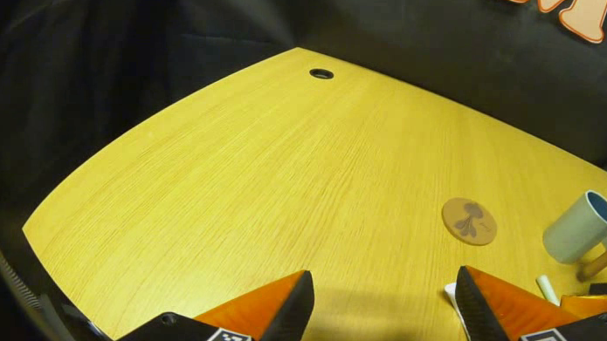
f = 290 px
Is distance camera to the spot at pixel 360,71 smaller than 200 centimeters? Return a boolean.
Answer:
true
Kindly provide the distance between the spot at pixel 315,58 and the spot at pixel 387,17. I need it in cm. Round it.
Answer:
~21 centimeters
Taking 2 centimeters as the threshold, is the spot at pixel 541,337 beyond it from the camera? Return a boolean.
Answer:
true
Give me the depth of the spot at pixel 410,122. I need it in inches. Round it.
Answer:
~19 inches
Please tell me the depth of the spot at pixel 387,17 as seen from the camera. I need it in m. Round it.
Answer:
~0.53 meters
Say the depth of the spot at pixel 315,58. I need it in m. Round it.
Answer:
~0.65 meters
